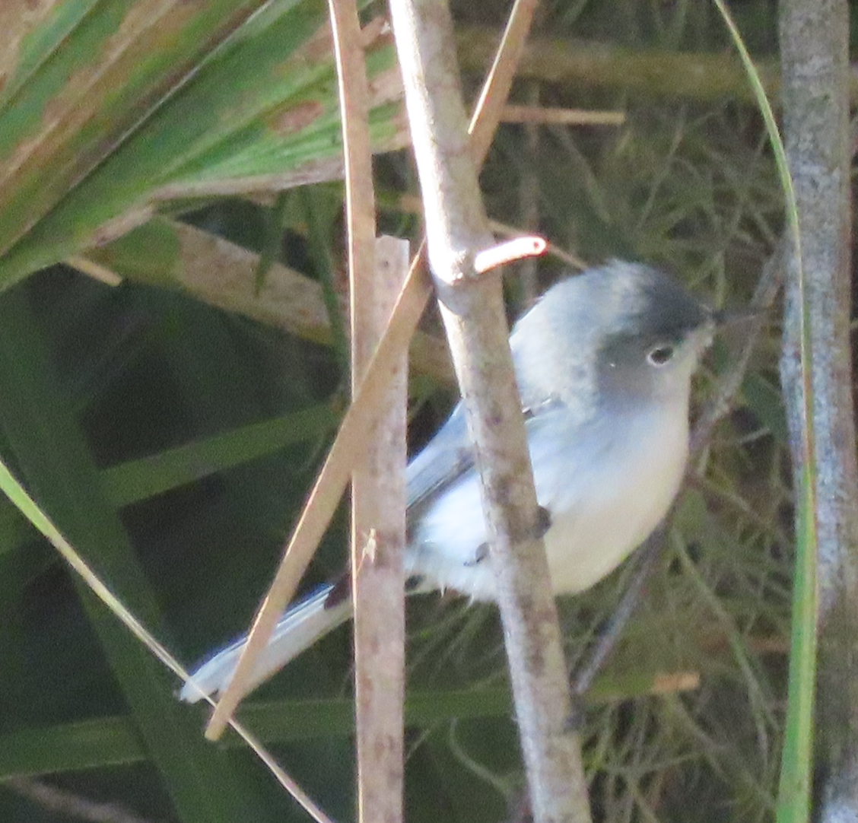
Along the camera's viewing axis, the blue-gray gnatcatcher near (575,449) is twenty-seven centimetres out.
The width of the blue-gray gnatcatcher near (575,449) is four centimetres.
